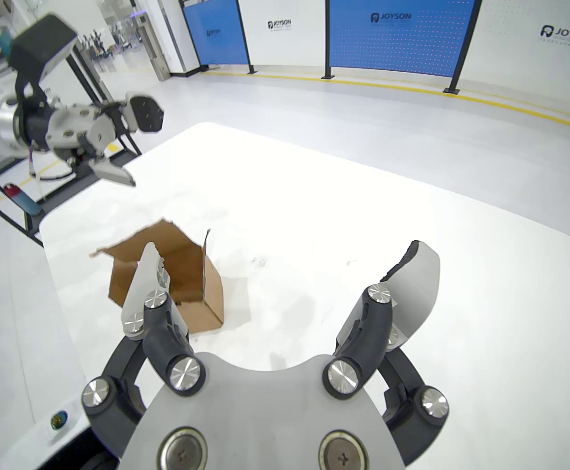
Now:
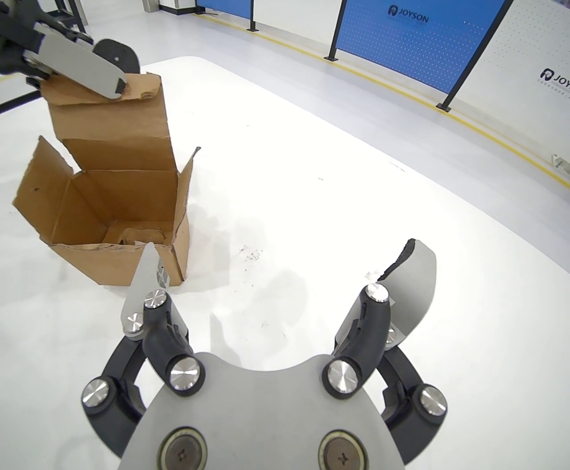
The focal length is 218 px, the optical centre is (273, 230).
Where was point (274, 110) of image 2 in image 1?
[269, 152]
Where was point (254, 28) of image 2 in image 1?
[253, 71]
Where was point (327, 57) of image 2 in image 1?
[323, 77]
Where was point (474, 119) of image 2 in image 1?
[487, 94]
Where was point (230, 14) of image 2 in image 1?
[230, 65]
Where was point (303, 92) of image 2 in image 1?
[307, 115]
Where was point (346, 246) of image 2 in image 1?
[331, 249]
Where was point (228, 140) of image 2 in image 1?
[237, 185]
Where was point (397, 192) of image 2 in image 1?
[374, 197]
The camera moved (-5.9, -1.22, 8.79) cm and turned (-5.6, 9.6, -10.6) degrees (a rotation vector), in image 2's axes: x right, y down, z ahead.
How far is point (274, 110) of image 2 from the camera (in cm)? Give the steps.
Same point in image 1: (269, 152)
Lens distortion: small
Corrected for the turn = (269, 152) rotated by (5.6, -9.6, 10.6) degrees = (249, 123)
Disparity in x = 249 − 274 = -25 px
Pixels from centre = 249 − 273 = -24 px
Depth = (focal length × move right − pixels from centre × move ahead) ÷ disparity = (218 × (-5.9) − (-24) × 8.79) ÷ (-25) = (-1286.2 − (-210.96)) ÷ (-25) = -1075.24 ÷ (-25) = 43.0 cm
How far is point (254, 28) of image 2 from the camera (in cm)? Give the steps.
Same point in image 1: (253, 71)
Lens distortion: too large to triangulate
Estimated depth ≈ 286.6 cm
